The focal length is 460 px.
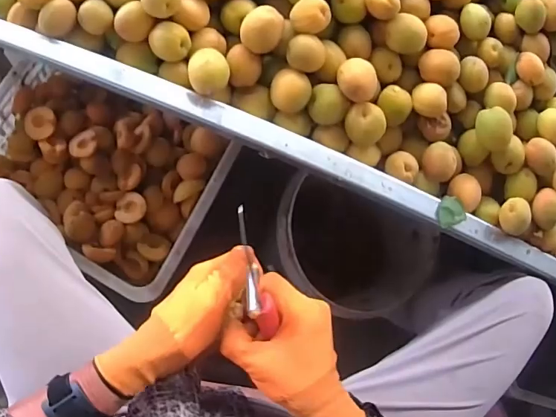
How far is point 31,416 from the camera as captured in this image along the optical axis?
285 millimetres

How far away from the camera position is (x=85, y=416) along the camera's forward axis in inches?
11.72

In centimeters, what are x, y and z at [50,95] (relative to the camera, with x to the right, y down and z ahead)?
(-33.7, -16.8, 60.6)

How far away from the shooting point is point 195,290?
1.105ft

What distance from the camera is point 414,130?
507 mm

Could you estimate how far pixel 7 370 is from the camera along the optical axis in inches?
15.25

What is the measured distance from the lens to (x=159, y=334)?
0.32m

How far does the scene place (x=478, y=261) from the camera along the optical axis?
606 millimetres

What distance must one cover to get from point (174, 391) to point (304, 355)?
0.391 feet

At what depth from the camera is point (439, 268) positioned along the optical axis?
0.66m

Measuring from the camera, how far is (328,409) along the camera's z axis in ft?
1.10

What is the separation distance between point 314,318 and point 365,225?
1.929 ft

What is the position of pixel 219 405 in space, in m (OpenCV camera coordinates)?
(-0.043, 0.174, 0.376)

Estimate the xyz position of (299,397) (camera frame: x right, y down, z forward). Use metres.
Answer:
(0.023, 0.144, 0.329)
